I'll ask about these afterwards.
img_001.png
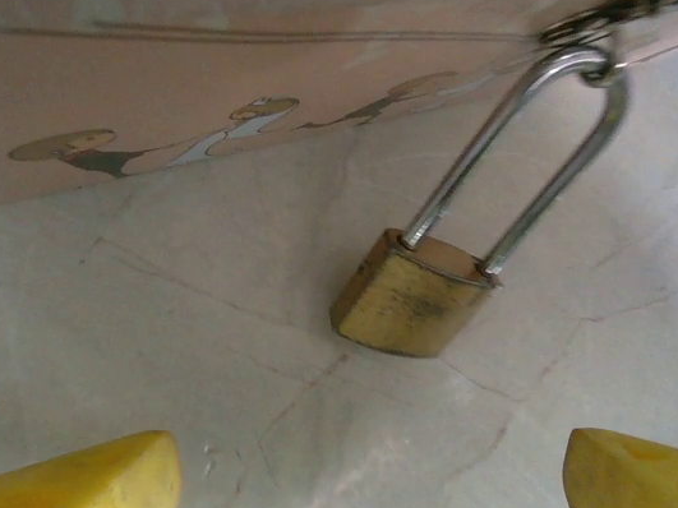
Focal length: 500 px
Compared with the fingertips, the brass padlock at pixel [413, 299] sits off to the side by 0.4 inches right.
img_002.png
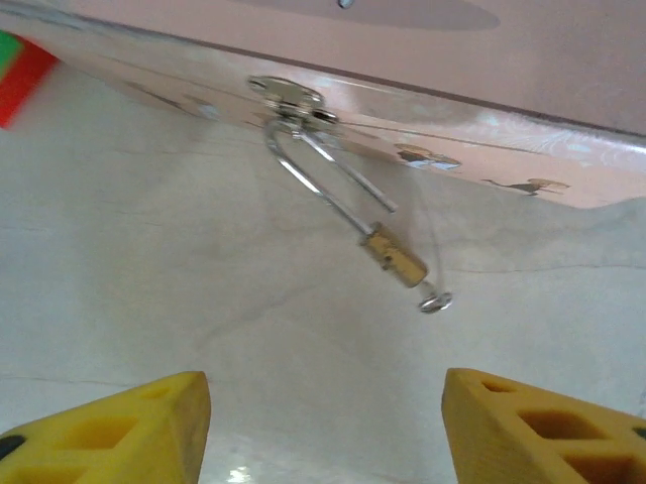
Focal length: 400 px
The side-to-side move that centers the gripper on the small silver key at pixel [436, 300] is 2.0 inches right.
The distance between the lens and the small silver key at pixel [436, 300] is 6.9 inches.
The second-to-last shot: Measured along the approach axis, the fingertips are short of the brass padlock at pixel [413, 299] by 0.9 inches.
